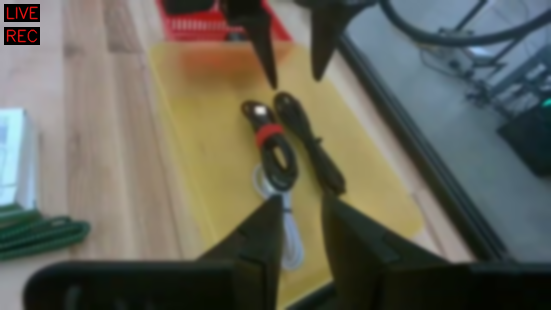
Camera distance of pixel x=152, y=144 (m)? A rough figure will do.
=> 0.28 m
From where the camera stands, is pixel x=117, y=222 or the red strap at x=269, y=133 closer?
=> pixel x=117, y=222
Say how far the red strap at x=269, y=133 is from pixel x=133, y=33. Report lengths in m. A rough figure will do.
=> 0.23 m
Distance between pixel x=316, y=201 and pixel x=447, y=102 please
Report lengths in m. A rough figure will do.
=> 2.46 m
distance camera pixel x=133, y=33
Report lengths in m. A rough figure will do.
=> 0.36 m
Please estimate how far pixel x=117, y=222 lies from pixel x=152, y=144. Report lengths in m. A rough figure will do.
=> 0.08 m
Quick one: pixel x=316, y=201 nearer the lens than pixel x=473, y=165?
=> yep
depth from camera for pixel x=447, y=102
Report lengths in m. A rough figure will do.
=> 2.29 m
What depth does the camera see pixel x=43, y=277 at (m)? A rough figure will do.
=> 0.04 m
